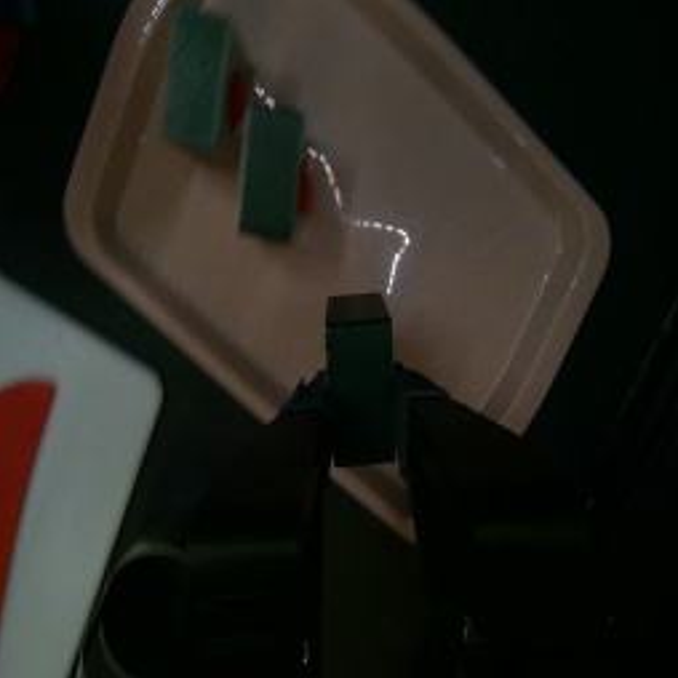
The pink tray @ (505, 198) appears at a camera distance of 19.2 centimetres.
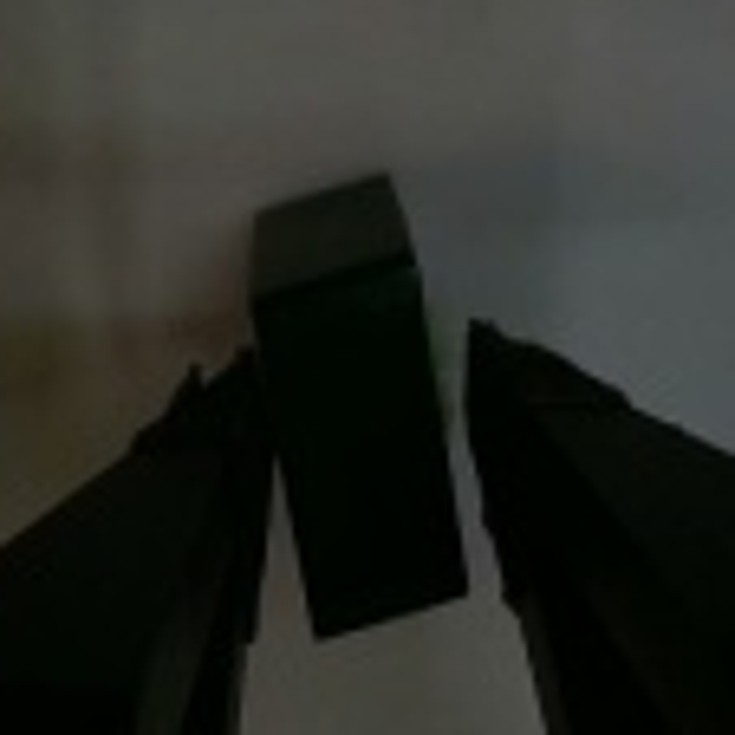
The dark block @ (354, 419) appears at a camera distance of 12.4 centimetres.
